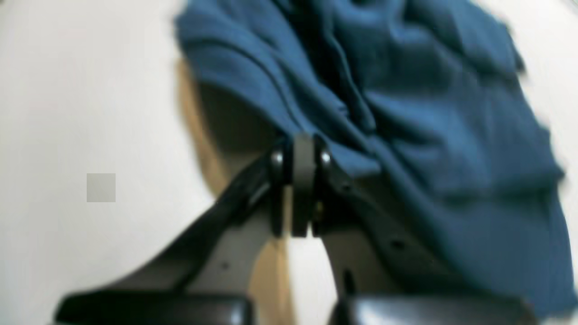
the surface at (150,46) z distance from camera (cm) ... 18.7
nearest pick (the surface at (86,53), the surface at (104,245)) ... surface at (104,245)
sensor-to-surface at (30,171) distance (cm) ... 14.1
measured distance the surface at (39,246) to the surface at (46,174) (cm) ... 4.2
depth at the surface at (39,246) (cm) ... 12.8
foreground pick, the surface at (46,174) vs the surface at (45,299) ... surface at (45,299)
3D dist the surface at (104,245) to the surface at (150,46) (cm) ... 14.6
